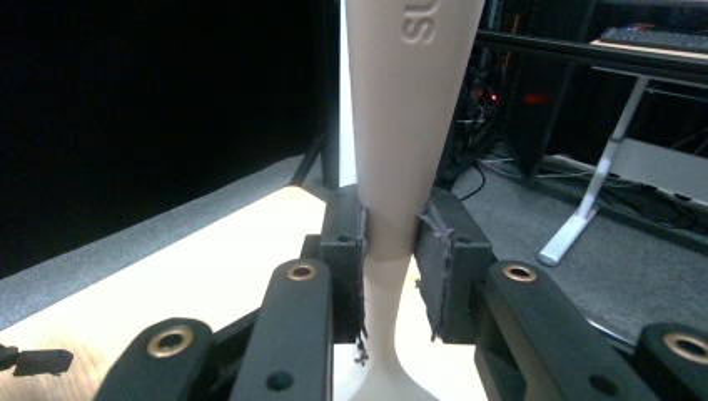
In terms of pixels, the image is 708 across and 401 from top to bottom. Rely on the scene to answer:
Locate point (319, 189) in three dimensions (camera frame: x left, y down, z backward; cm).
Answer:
(15.2, -4.7, -165.0)

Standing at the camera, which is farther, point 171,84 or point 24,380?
point 171,84

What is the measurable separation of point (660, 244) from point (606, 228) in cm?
18.3

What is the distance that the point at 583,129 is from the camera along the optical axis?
1.797 meters

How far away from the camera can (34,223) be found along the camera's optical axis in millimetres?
1183

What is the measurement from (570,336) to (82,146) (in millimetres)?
1446

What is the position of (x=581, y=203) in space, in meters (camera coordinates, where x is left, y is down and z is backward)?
(-0.937, 0.012, -1.480)

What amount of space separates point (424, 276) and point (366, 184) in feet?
0.090

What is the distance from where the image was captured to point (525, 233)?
4.810 feet

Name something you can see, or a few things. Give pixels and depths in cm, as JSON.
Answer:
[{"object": "table stand desk legs", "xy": [586, 201], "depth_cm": 145.2}]

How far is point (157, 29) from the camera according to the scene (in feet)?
3.760

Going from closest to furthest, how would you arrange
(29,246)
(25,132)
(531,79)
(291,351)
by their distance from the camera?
1. (291,351)
2. (25,132)
3. (29,246)
4. (531,79)

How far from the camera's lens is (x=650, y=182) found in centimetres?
131.9

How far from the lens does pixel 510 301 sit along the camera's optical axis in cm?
6.2

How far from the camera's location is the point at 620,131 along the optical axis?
126.5 centimetres

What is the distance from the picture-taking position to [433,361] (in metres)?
0.400

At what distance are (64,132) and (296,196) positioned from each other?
0.929 meters

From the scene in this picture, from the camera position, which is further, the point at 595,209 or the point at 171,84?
the point at 595,209
